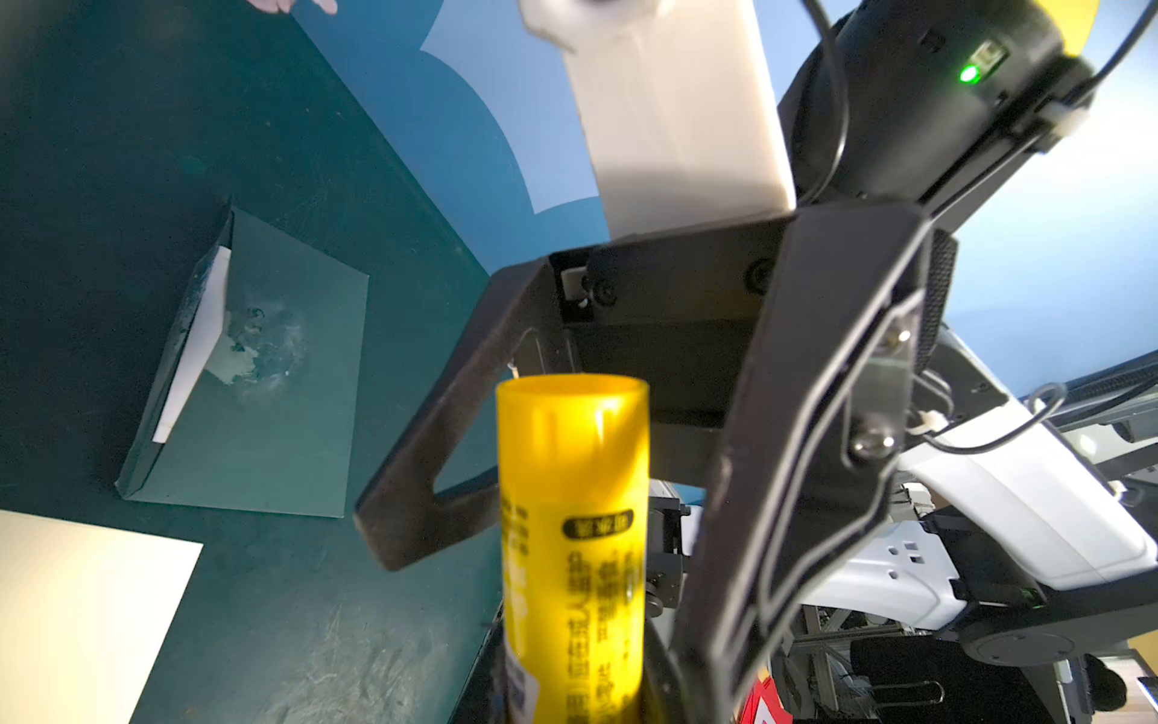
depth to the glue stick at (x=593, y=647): 69 millimeters
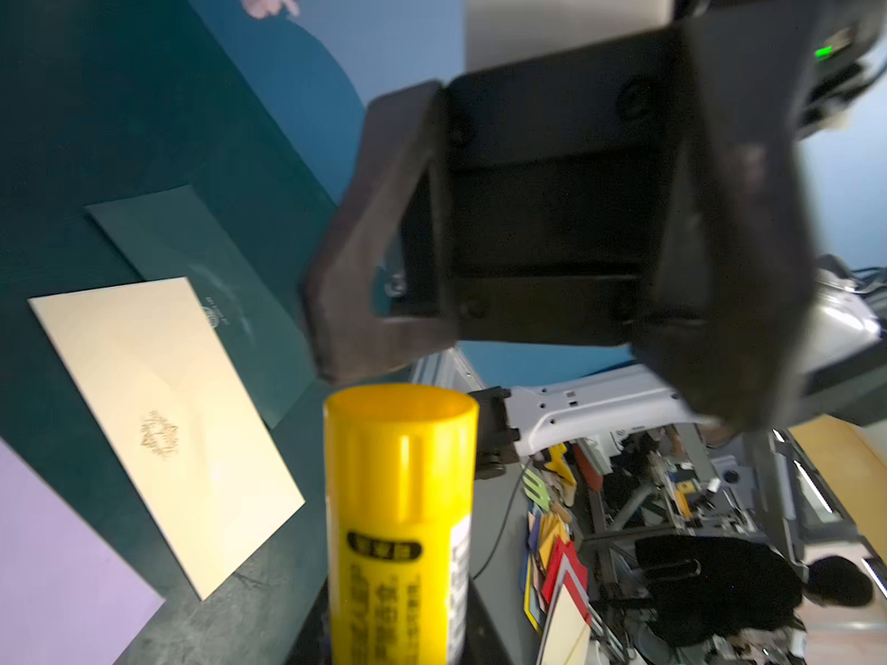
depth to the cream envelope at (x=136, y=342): 280 millimeters
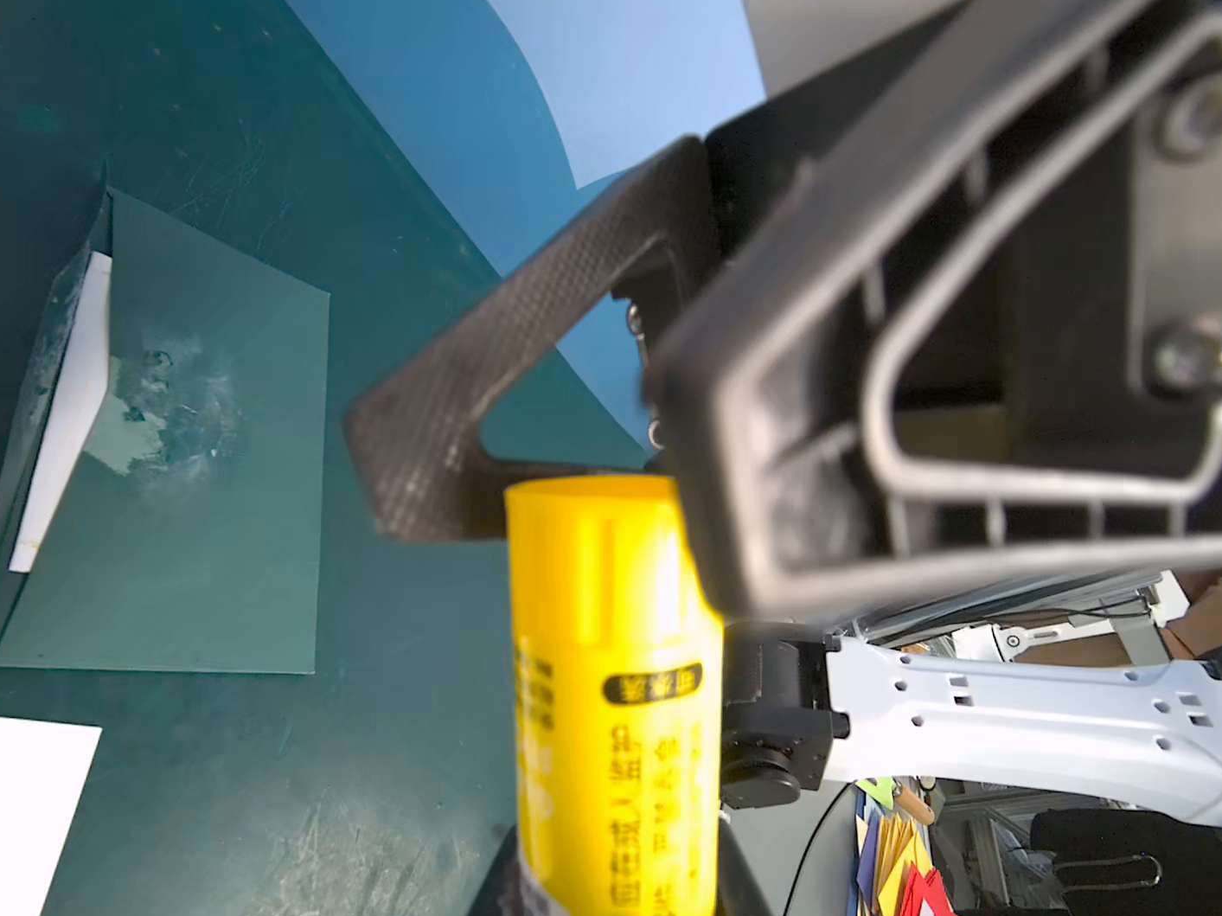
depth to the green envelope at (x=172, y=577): 237 millimeters
